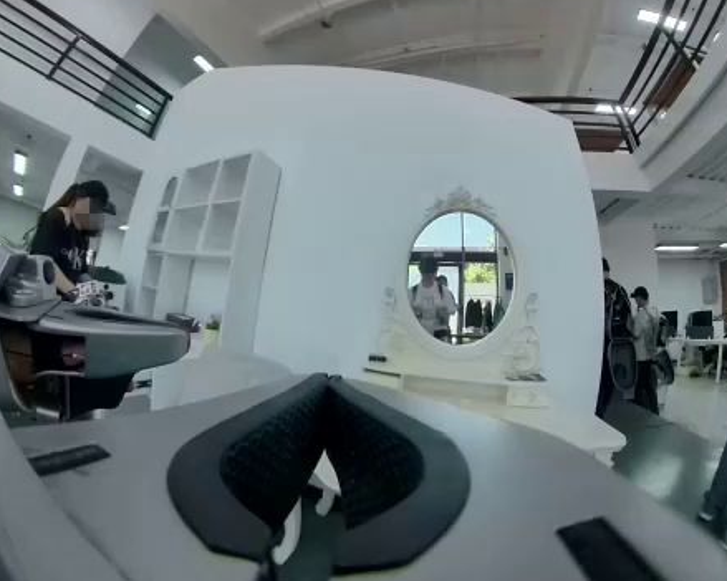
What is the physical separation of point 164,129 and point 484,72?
221.92 inches

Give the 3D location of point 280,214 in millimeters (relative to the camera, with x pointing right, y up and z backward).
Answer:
(-482, 441, -1354)

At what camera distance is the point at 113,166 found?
1966 mm

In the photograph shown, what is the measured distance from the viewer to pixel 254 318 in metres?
1.33

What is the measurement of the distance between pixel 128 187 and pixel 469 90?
12.989 ft

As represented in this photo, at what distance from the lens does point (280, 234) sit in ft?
4.41

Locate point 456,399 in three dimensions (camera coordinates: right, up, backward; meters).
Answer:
(0.351, -0.415, -0.921)

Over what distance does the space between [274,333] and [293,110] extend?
4.973 ft

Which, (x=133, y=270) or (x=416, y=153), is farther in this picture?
(x=133, y=270)

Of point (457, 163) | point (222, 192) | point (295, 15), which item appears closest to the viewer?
point (457, 163)

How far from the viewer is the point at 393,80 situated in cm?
121.6

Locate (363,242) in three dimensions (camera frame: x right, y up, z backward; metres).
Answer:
(0.003, 0.227, -1.174)

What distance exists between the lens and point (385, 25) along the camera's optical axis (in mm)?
3106

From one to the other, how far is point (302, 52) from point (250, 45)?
46.69 inches

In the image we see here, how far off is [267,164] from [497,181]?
123.6 cm

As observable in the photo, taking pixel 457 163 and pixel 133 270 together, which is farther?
pixel 133 270

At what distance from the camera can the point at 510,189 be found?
992mm

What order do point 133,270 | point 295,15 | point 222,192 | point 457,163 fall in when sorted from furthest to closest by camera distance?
point 295,15, point 133,270, point 222,192, point 457,163

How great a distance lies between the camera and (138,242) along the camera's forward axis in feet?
6.17

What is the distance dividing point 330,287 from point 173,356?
1.08 metres

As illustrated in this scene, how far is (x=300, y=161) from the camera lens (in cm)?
135.1

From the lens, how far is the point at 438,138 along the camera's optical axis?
110.4 centimetres

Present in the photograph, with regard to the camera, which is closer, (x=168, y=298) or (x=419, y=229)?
(x=419, y=229)
